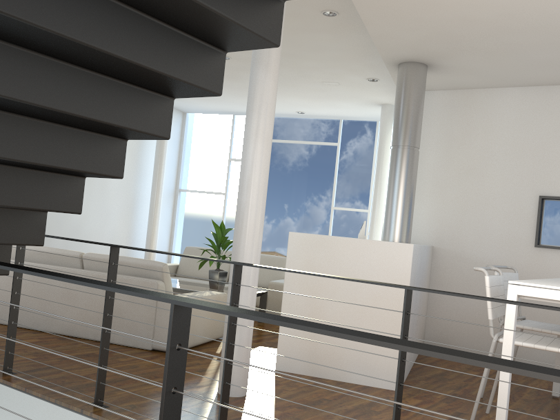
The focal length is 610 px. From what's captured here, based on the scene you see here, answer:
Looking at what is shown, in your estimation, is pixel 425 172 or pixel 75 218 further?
pixel 75 218

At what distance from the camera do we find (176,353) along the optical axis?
1.06 meters

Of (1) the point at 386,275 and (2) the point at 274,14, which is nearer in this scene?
(2) the point at 274,14

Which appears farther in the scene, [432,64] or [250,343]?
[432,64]

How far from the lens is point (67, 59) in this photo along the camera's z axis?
6.55ft

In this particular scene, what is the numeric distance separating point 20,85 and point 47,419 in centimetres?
157

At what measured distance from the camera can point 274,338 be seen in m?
4.77

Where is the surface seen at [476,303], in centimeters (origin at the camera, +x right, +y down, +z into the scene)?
(162, 77, 500)

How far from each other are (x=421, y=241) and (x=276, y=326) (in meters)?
1.46

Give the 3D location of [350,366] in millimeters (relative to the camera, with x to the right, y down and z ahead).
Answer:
(409, 915, 3552)

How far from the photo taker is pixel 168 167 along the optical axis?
8.62 meters

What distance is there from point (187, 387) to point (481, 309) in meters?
2.83

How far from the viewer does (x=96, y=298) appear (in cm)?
403

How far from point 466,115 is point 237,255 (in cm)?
297

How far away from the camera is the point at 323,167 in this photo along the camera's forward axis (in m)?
8.27

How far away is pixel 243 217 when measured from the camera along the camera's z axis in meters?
3.05

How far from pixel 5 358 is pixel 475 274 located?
3.59 m

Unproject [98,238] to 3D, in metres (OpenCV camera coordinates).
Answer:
(-2.12, 0.34, 7.19)

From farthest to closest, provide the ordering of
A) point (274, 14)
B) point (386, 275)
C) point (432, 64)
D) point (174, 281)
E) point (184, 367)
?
point (174, 281), point (432, 64), point (386, 275), point (274, 14), point (184, 367)

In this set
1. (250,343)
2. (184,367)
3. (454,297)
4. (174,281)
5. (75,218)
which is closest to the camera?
(184,367)

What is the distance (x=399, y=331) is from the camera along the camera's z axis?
3.48m

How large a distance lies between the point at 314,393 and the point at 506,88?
3145 millimetres

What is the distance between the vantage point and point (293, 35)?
490 centimetres
